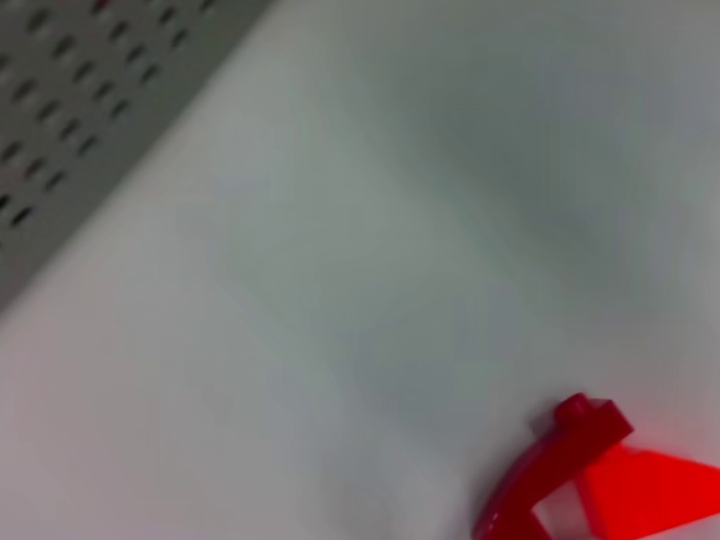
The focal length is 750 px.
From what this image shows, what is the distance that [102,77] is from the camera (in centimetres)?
15.6

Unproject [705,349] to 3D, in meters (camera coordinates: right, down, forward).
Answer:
(0.088, 0.020, 0.194)

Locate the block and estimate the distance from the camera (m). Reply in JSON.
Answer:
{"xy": [603, 486], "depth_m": 0.182}

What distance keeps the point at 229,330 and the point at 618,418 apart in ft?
0.33

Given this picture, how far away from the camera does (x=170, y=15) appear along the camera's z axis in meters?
0.16

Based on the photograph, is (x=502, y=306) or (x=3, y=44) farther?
(x=502, y=306)

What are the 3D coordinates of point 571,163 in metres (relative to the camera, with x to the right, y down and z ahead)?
(0.056, -0.028, 0.202)

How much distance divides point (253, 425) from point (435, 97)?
9.9 centimetres

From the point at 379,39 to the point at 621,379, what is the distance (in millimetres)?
111

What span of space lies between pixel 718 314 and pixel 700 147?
45 millimetres

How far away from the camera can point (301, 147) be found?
20.3cm

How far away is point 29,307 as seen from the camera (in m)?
0.20

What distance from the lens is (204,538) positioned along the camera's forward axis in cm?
18.9

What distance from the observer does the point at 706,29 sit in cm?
20.6

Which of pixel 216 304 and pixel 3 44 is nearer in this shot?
pixel 3 44

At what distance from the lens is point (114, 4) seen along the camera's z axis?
14.3 cm

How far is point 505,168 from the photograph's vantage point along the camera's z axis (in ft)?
0.66
